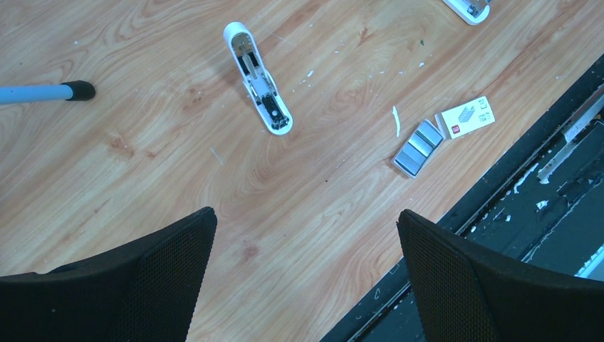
- Along the approach direction, how far is the small white box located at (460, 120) past the fingertips? (in cm)
= 17.3
- In the photo, does the small white box appear to the left of the hand?
= no
